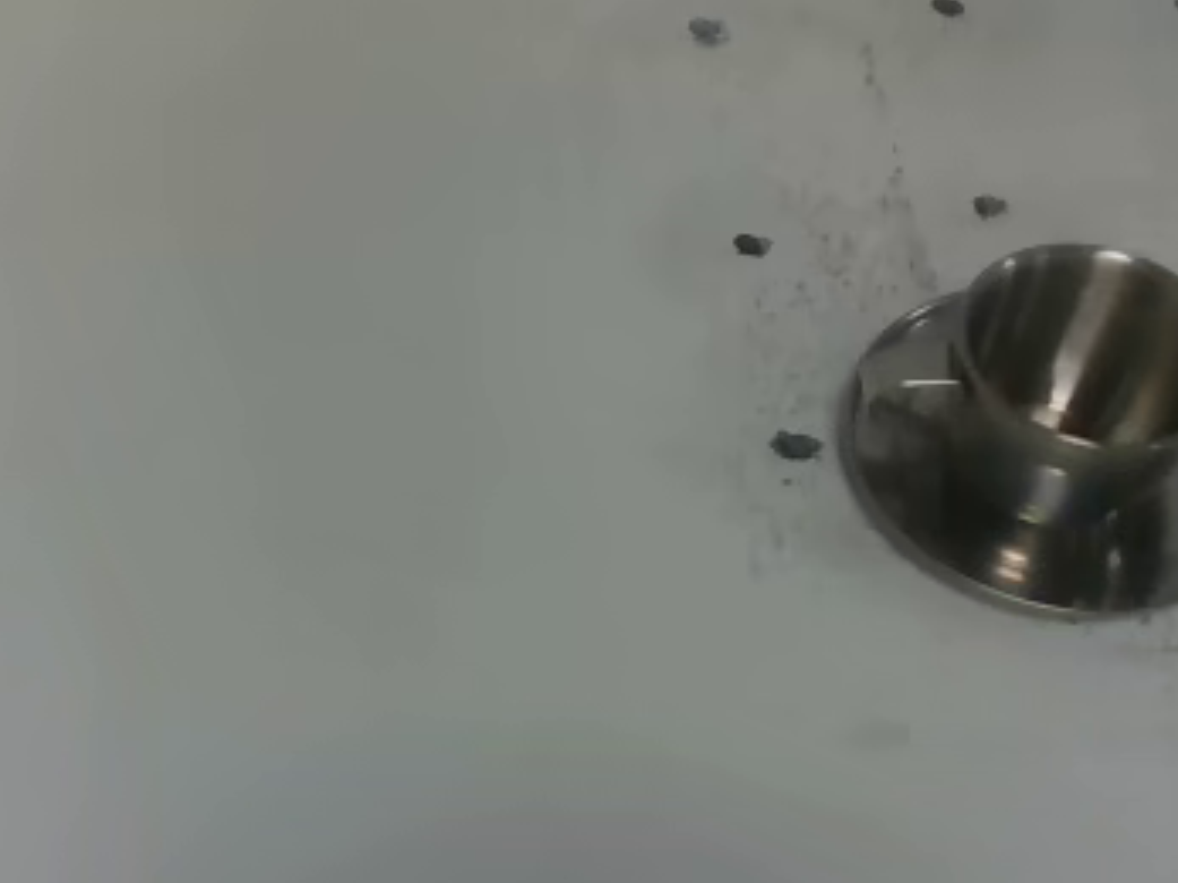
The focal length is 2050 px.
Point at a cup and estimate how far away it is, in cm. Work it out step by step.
Position in the image: (1091, 358)
Edge pixels: (1088, 250), (1103, 515)
Span in pixels = √((1103 − 1088)² + (515 − 250)²) = 265 px
Physical span ≈ 5.9 cm
Depth = focal length × physical span / span in pixels = 2050 × 5.9 / 265 = 45.6 cm
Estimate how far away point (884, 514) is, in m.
0.441
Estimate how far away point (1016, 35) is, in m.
0.554
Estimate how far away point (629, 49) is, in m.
0.543
